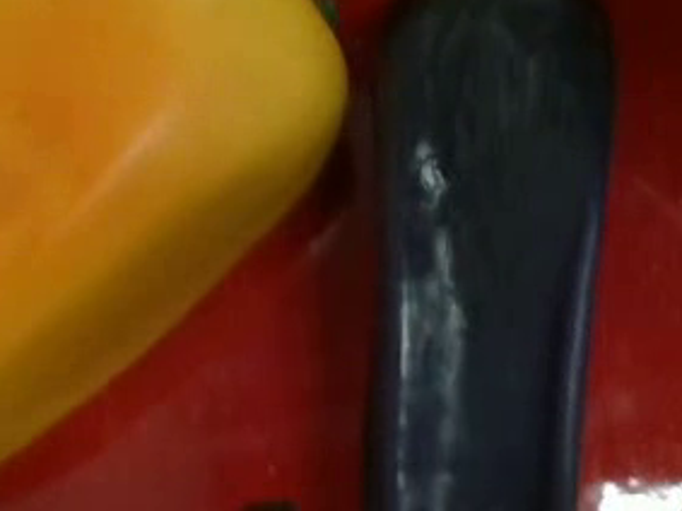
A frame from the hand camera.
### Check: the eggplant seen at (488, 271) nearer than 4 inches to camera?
nope

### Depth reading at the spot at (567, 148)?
8.7 inches or so.

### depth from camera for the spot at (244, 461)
It's 9.5 inches away.

